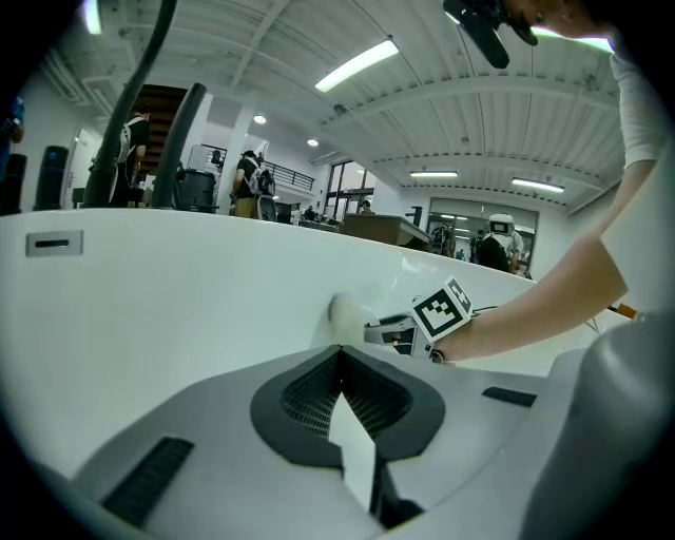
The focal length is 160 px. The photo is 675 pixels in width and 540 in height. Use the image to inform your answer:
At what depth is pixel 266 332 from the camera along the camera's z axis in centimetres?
25.7

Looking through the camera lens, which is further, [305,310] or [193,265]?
[305,310]

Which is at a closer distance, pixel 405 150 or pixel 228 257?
pixel 228 257

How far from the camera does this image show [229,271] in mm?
202

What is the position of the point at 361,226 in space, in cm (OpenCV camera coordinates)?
(14.7, -28.8, 108.7)

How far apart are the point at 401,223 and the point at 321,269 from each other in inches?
30.07

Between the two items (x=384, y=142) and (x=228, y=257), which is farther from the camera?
(x=384, y=142)

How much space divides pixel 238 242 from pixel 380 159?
471.3 cm

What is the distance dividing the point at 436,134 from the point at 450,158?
0.882 meters

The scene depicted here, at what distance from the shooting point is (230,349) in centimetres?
21.1

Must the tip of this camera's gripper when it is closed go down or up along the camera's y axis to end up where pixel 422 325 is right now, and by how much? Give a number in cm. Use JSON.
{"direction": "down", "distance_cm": 3.5}

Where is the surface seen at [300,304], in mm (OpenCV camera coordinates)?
(-78, 72, 299)

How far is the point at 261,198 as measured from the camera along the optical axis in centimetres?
171.1

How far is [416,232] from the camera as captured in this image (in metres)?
1.144

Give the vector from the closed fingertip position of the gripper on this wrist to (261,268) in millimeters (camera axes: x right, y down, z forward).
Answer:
(-133, -52, 126)

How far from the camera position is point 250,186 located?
162.0 cm

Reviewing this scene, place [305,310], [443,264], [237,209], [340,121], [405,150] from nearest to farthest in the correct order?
1. [305,310]
2. [443,264]
3. [237,209]
4. [340,121]
5. [405,150]

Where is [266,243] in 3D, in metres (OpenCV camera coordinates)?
(-0.117, -0.038, 0.237)

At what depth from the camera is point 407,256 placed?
46.9 cm

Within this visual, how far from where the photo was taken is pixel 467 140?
198.0 centimetres

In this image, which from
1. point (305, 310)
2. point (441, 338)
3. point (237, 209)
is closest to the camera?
point (441, 338)

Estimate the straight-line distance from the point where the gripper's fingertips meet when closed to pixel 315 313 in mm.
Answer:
231

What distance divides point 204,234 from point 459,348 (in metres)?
0.404

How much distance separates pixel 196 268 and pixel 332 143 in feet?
12.713

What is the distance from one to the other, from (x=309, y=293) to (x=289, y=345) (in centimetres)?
11.3

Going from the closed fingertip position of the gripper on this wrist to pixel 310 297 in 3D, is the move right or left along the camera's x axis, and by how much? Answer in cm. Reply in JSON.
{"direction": "left", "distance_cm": 6.8}

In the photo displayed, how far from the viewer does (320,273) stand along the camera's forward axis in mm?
322
